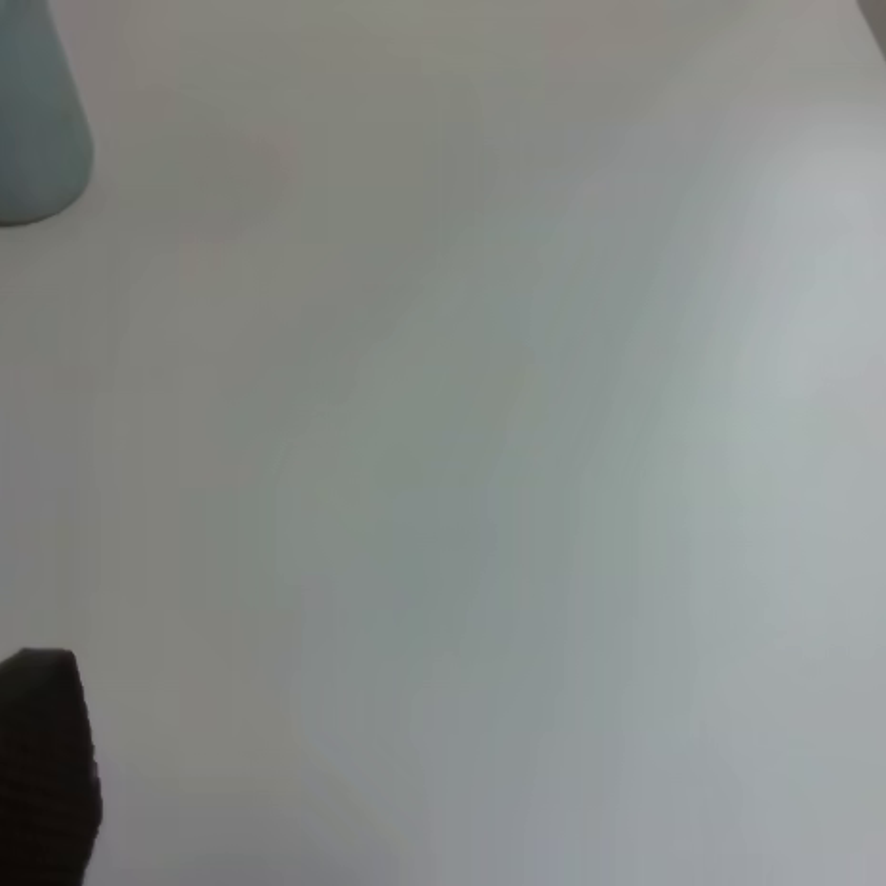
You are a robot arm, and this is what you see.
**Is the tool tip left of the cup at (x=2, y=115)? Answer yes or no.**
No.

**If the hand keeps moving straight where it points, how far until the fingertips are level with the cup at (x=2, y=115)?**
31.0cm.

